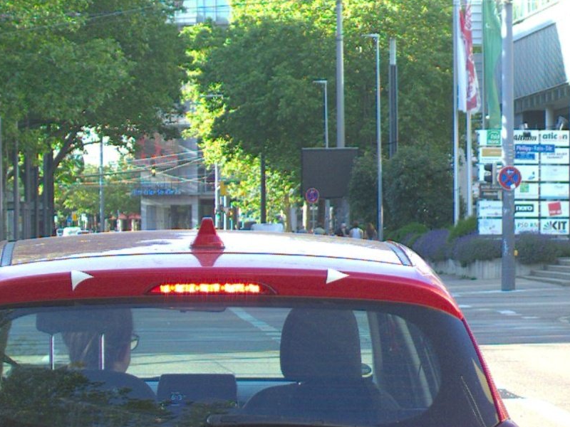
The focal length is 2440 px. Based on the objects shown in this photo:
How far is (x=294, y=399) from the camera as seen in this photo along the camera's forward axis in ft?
17.1

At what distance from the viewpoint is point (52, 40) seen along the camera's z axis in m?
65.7

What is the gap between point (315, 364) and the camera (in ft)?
17.3

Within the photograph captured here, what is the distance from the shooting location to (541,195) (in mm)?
68629

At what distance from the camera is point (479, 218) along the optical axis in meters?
73.4

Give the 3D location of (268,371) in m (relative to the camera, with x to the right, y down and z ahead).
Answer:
(-0.03, 0.33, 5.13)

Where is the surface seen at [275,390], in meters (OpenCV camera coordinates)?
(-0.02, 0.38, 5.23)

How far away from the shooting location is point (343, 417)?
5.15 m

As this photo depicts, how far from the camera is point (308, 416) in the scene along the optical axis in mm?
5182

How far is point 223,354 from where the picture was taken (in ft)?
17.3

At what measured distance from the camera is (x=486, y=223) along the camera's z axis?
72963 millimetres
